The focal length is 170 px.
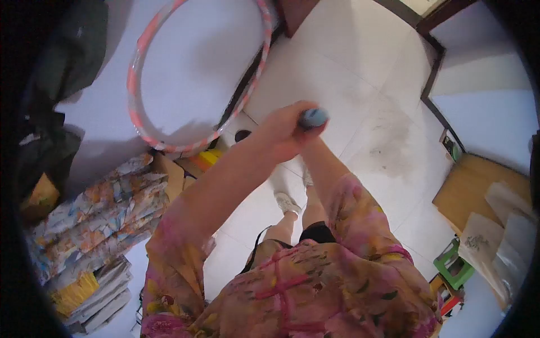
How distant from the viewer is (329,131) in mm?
1031

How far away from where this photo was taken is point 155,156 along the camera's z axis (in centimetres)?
56.3

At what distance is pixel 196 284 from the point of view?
173 mm

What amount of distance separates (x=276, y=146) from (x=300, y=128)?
0.181 feet

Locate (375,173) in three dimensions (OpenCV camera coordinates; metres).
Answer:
(0.650, -0.006, 1.058)

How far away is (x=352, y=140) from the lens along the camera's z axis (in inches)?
40.31

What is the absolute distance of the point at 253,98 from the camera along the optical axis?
1.023m

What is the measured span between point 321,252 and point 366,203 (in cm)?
10.7

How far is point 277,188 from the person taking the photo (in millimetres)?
1175

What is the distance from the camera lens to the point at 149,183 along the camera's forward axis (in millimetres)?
481

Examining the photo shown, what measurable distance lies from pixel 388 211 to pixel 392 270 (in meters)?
1.240

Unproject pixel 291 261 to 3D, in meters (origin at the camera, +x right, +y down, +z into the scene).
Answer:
(0.017, 0.135, 0.241)

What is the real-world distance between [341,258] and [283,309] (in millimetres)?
102

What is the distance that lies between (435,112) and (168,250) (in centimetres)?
157.5

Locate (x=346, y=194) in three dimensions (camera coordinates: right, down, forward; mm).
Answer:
(112, 34, 276)

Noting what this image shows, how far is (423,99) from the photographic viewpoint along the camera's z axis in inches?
33.31

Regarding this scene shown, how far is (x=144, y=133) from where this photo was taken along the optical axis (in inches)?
18.43
